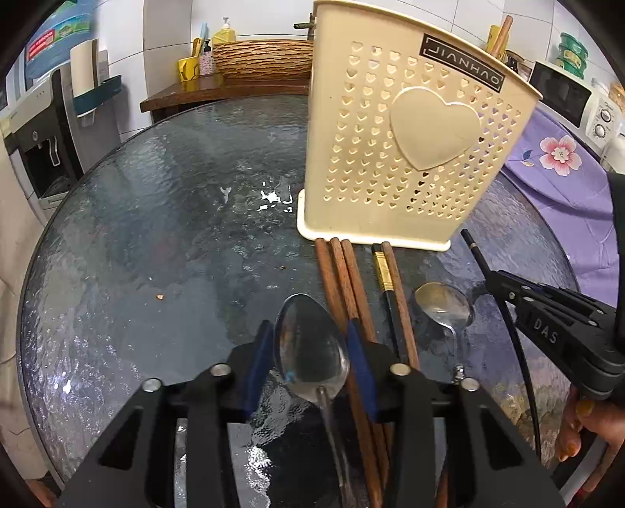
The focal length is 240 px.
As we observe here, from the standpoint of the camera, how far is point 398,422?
5.5cm

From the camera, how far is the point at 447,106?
0.09m

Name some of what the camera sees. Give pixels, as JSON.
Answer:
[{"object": "glass table", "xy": [156, 234]}]

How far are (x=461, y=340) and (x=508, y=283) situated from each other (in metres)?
0.06

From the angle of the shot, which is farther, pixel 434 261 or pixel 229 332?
pixel 434 261

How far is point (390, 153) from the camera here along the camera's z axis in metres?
0.12

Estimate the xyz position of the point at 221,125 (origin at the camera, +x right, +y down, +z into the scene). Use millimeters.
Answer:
(-141, -216, 312)

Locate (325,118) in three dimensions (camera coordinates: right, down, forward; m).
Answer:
(0.007, -0.072, 0.104)

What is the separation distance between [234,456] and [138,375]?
72 mm

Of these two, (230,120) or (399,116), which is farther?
(230,120)

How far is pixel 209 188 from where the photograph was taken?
0.681 ft

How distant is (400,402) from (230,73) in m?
0.83

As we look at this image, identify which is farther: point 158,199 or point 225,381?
point 158,199

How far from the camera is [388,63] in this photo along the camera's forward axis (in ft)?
0.25

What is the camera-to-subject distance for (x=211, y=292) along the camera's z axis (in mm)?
143

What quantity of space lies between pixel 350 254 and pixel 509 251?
20.7cm

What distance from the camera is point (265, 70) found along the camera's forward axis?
1.702 ft

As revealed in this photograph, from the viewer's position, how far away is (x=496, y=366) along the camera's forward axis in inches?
4.97
